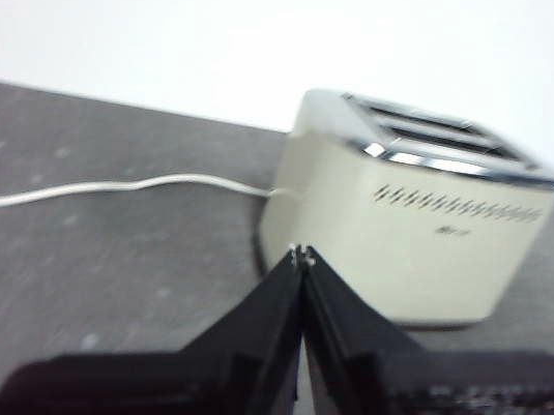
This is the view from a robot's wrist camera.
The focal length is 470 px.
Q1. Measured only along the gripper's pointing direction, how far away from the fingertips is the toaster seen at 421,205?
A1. Roughly 224mm.

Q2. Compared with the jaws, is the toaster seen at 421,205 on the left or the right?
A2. Right.

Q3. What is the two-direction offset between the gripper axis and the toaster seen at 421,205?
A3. 95mm right, 87mm down.

